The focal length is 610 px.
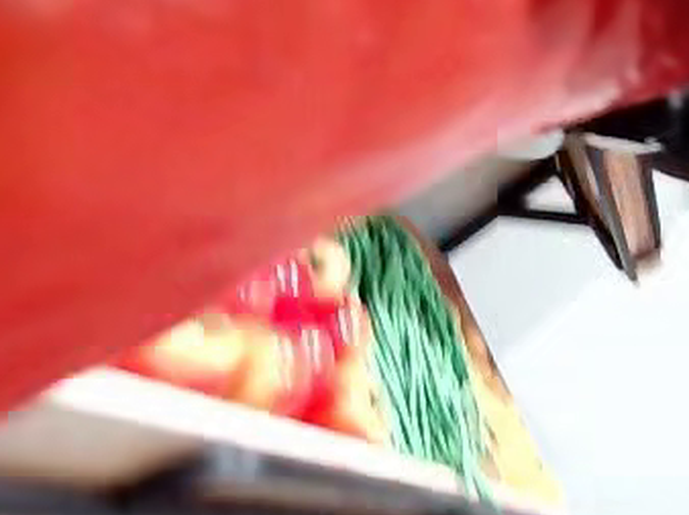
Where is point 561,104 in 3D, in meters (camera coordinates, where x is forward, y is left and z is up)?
(0.107, -0.040, 0.028)

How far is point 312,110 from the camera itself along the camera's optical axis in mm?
66

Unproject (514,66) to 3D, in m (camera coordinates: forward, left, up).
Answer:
(0.083, -0.024, 0.027)

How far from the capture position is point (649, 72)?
0.12m

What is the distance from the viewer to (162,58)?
2.11 inches

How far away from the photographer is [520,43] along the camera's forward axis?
8.1 centimetres

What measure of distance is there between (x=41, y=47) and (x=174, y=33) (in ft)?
0.03

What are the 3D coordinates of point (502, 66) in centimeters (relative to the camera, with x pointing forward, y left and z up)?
(8.0, -2.1, 2.6)

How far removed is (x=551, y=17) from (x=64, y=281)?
69 mm

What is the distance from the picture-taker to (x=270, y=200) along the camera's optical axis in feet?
0.25

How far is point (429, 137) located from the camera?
0.09 m

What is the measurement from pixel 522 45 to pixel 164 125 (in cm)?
5.1

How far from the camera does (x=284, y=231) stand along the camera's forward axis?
8.2 centimetres

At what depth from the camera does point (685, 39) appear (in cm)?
11.6

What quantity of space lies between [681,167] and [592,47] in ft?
0.63

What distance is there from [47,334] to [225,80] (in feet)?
0.09

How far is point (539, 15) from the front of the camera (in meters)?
0.08
